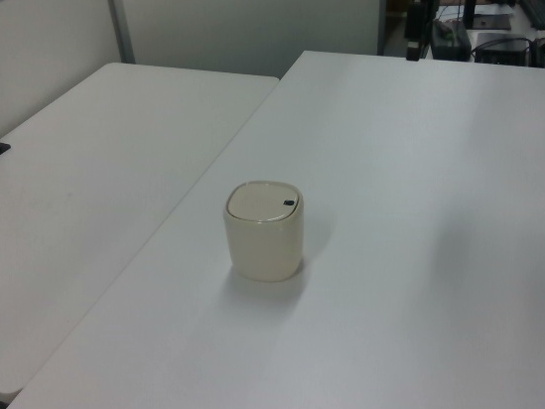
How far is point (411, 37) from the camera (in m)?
0.96
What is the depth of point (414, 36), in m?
0.96
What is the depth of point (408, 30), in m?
0.96
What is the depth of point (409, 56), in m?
1.00
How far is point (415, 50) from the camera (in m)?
0.99
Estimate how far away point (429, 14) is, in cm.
97.0
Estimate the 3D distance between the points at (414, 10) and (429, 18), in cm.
4.3
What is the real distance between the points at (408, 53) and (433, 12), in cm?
9.9
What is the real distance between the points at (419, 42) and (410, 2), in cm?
7.2
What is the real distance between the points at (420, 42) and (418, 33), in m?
0.03
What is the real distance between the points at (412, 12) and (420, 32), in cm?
3.3
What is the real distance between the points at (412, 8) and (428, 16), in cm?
4.5
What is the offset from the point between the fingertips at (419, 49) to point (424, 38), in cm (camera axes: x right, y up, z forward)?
1.6, 2.7, 2.9
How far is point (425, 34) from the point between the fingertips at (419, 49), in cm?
4.4
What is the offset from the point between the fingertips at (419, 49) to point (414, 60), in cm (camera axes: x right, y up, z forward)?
-1.7, -2.8, -3.6
